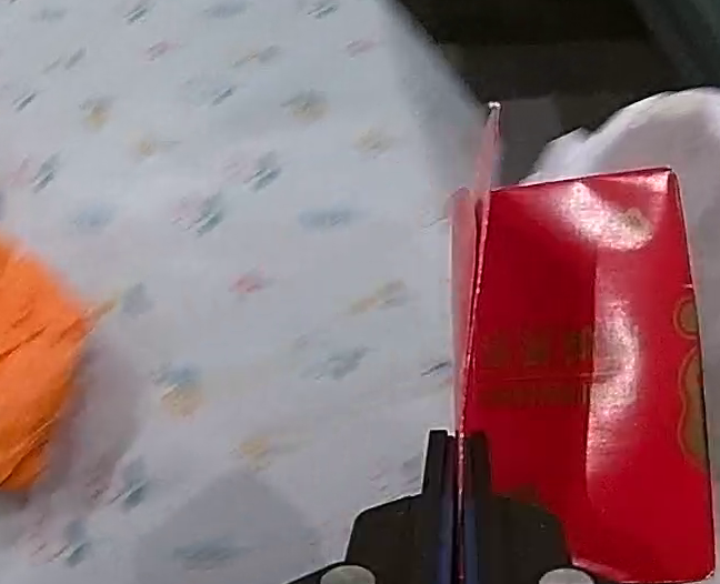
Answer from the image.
Question: depth of the point at <323, 537>
Use m. Return JSON.
Answer: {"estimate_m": 0.214}

Question: Length of the straight line joining the point at <168, 472> and the point at <600, 350>? Use m. Return JSON.
Answer: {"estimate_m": 0.152}

Question: What is the depth value of the point at <168, 472>? Use m. Return JSON.
Answer: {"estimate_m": 0.220}

